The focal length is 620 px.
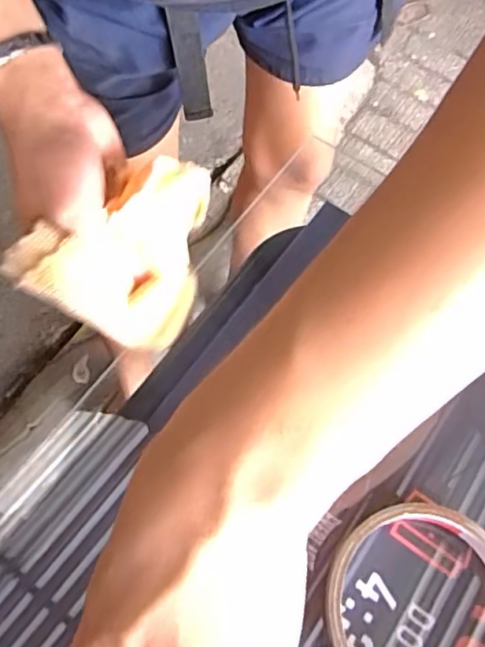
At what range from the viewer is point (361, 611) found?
29.6cm

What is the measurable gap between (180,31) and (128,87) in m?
0.07

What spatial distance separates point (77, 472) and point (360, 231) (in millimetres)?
925

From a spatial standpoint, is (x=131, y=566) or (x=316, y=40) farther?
(x=316, y=40)

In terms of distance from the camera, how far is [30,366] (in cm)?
113.4

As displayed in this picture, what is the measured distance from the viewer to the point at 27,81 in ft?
1.09

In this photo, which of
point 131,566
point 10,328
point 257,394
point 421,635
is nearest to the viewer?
point 257,394

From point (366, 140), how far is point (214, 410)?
3.933ft

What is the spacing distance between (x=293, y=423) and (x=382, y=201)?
0.07m

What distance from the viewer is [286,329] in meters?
0.18

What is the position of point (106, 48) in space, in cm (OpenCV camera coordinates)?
(-10.9, -22.2, 48.8)

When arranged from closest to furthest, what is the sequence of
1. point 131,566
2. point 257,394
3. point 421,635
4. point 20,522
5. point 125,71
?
point 257,394
point 131,566
point 421,635
point 125,71
point 20,522

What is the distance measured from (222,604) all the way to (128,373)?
739 millimetres

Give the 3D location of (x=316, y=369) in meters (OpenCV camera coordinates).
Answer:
(0.020, 0.012, 0.171)

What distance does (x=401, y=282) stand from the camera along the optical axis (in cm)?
15.6

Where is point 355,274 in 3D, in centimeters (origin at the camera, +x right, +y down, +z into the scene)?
(3.1, -1.4, 16.7)

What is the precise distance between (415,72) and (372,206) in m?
1.34

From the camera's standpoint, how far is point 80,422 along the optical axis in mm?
1040

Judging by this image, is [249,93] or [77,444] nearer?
[249,93]

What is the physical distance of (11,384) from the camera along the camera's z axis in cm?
111.3

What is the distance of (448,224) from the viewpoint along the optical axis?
147 mm

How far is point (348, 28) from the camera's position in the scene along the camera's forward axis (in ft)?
1.75

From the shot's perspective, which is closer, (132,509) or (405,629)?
(132,509)
